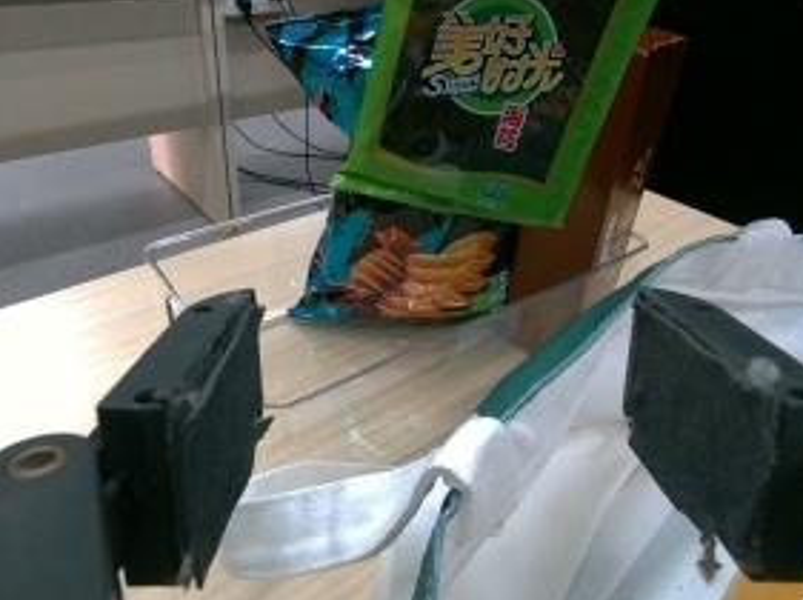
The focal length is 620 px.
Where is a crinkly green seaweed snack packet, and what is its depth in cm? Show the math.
Position in the image: (512, 21)
Edge pixels: (382, 31), (612, 91)
Span in pixels = sqrt((612 - 382)**2 + (91 - 31)**2) = 238 px
Real span ~ 10.6 cm
Depth = focal length * real span / span in pixels = 620 * 10.6 / 238 = 27.6 cm
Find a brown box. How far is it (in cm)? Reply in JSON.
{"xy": [558, 252], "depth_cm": 35.7}
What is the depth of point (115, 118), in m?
1.44
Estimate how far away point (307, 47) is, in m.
0.32
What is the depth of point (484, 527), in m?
0.17
